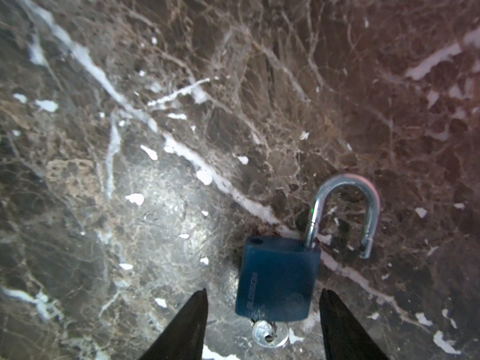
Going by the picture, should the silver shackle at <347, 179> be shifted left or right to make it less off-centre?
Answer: left
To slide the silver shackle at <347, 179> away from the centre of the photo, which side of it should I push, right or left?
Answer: left
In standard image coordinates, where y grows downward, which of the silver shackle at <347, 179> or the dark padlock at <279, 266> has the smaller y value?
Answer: the silver shackle
